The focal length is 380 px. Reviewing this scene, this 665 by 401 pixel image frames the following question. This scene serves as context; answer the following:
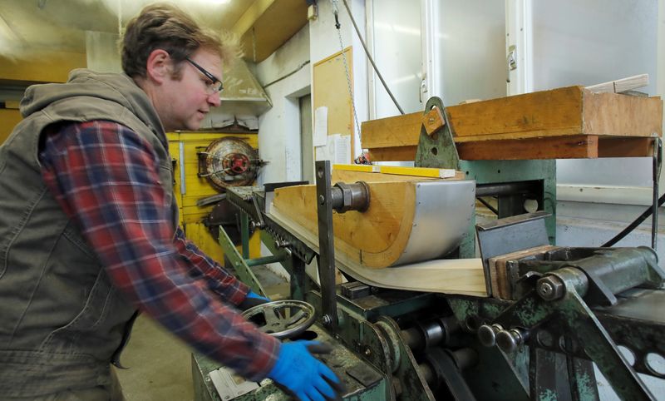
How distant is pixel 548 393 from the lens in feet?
2.64

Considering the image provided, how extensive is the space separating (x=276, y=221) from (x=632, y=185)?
127cm

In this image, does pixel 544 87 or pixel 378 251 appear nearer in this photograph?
pixel 378 251

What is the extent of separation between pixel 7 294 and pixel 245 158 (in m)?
3.72

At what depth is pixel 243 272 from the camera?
1883 millimetres

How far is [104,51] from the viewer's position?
3.99m

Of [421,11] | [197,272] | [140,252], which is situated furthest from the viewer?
[421,11]

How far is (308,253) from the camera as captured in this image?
4.09 feet

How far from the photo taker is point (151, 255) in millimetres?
590

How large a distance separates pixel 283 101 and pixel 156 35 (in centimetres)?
318

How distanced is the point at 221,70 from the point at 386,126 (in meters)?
0.55

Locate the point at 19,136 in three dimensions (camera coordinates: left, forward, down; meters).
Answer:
(0.52, 0.63, -0.11)

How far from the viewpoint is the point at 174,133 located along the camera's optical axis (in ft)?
13.2

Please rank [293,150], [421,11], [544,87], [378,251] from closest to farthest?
1. [378,251]
2. [544,87]
3. [421,11]
4. [293,150]

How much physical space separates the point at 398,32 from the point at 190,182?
9.25ft

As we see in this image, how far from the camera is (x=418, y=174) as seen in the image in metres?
0.89

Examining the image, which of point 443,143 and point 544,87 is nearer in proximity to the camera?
point 443,143

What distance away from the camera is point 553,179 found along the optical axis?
1194mm

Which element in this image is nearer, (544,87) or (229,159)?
(544,87)

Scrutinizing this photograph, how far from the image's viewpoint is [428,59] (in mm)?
2068

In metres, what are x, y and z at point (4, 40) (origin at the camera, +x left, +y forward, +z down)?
(3.62, 4.15, -1.77)

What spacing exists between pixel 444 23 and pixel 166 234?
6.34 ft

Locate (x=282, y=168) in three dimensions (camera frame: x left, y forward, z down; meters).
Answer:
(0.54, 4.01, -0.34)
